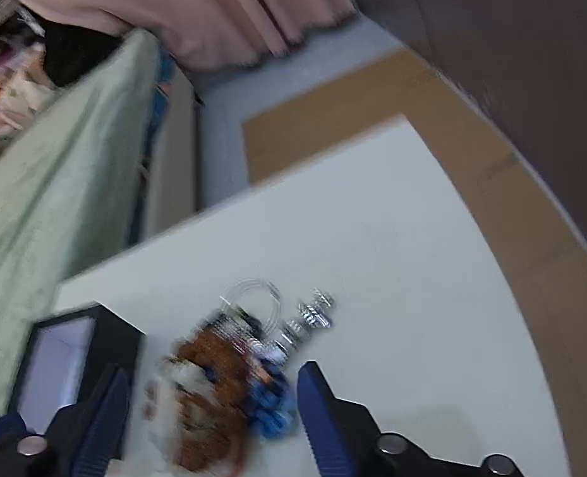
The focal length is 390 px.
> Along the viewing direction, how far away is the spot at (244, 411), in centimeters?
21.6 cm
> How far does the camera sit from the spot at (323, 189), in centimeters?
32.6 cm
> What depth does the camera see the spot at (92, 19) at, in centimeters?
118.5 cm
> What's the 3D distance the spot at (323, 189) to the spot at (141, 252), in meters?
0.204 m
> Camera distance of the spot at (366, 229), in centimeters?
28.2 cm
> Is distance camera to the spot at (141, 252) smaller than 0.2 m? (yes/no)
No
